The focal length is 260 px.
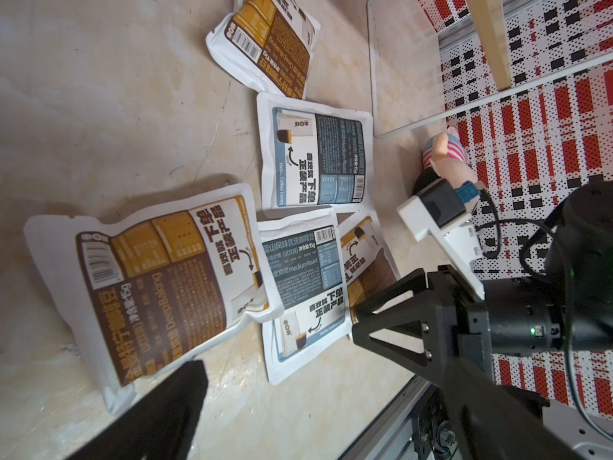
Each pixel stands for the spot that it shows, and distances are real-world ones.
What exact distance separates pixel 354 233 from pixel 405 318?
0.106 metres

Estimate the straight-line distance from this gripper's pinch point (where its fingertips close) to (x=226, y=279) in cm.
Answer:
9.4

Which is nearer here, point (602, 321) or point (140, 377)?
point (140, 377)

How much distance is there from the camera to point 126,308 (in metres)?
0.130

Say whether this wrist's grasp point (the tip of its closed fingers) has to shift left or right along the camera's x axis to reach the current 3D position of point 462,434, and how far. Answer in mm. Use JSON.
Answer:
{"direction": "right", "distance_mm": 44}

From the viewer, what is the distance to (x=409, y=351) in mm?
218

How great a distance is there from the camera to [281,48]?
0.712 ft

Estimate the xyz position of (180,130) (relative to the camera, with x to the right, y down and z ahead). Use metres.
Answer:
(-0.084, -0.063, 0.180)

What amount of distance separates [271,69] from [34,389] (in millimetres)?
228

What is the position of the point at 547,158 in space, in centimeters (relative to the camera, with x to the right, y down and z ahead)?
(55.7, -15.4, 55.6)

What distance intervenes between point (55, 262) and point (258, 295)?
0.105m

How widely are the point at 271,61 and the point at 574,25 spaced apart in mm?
756

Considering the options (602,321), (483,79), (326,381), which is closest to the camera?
(602,321)

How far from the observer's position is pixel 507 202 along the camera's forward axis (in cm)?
61.0

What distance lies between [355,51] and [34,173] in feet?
1.184

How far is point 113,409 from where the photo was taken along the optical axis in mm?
131

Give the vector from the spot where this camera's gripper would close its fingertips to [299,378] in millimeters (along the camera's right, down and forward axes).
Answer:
(-13, 77, 142)

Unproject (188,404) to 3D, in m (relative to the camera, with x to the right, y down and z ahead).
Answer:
(-0.040, 0.056, 0.092)

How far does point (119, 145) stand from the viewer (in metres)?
0.155

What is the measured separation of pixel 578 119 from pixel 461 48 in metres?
0.338

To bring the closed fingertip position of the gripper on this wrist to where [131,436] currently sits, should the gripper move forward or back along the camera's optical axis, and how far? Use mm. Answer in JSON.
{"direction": "back", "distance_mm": 29}

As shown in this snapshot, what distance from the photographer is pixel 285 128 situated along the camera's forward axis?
22.6 centimetres

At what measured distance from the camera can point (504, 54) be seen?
9.18 inches

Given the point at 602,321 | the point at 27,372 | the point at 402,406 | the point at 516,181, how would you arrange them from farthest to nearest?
the point at 516,181
the point at 402,406
the point at 602,321
the point at 27,372

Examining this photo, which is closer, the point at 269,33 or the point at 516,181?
the point at 269,33

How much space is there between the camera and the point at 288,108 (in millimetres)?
229

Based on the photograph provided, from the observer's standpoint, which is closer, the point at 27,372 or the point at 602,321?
the point at 27,372
